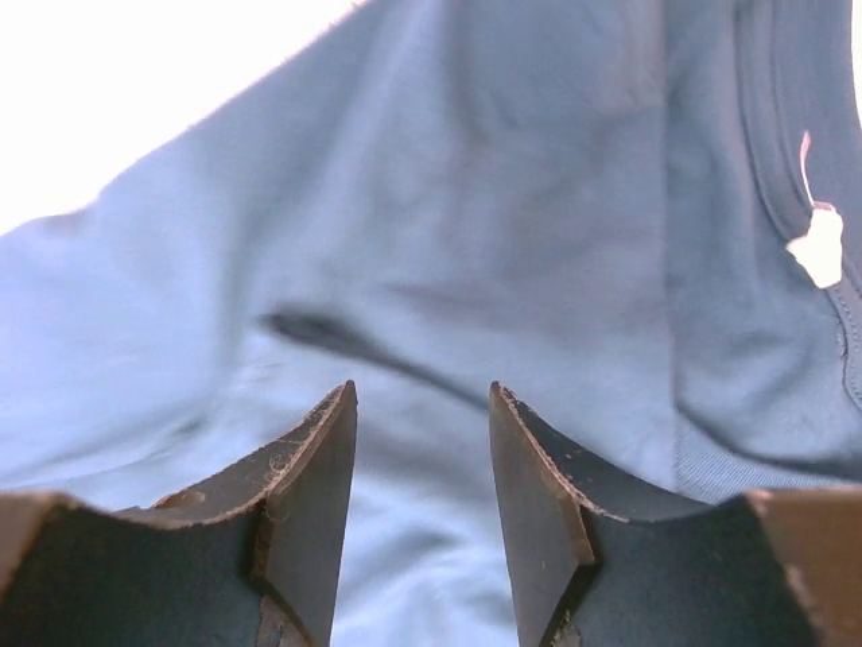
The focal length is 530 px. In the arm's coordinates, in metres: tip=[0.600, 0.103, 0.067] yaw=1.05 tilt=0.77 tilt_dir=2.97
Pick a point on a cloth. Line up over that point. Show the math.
Cloth: at (540, 196)
Going straight down, the gripper lands at: (460, 364)
Gap right in the image ≈ 0.028 m
Gap up in the image ≈ 0.058 m
Image right, in the arm's axes = (cos(yaw), sin(yaw)) = (cos(1.05), sin(1.05)) = (0.498, 0.867)
Image up, in the arm's axes = (-sin(yaw), cos(yaw)) = (-0.867, 0.498)
Move = gap right × image right + gap up × image up = 0.028 × (0.498, 0.867) + 0.058 × (-0.867, 0.498) = (-0.036, 0.053) m
Target = tip + move = (0.600, 0.103) + (-0.036, 0.053) = (0.564, 0.156) m
Distance to move = √((-0.036)² + 0.053²) = 0.064 m
Lined up already (within 0.02 m)? 0.064 ≥ 0.02, so no
